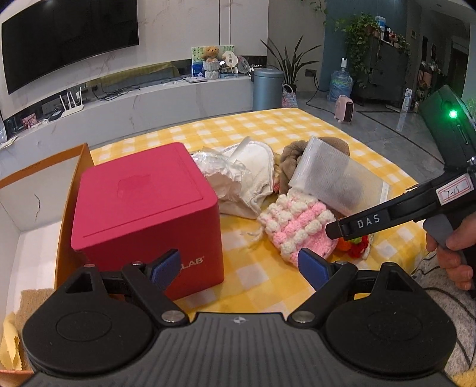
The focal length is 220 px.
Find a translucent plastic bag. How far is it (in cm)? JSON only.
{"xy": [333, 181], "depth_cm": 26.8}
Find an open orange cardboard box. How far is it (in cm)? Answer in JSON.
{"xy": [71, 166], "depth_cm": 25.5}
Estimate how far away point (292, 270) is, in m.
0.241
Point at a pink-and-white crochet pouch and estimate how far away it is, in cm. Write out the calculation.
Pixel: (297, 226)
Edge pixels: (274, 246), (328, 209)
Size in pixels = sqrt((328 - 274)**2 + (246 - 209)**2) = 65 px
True size ~ 7.6 cm
Depth = focal length * true size / size in pixels = 220 * 7.6 / 65 = 25.7 cm
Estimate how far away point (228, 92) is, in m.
1.644
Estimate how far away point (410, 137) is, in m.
1.692
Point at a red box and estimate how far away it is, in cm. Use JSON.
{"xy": [142, 214], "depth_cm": 14.5}
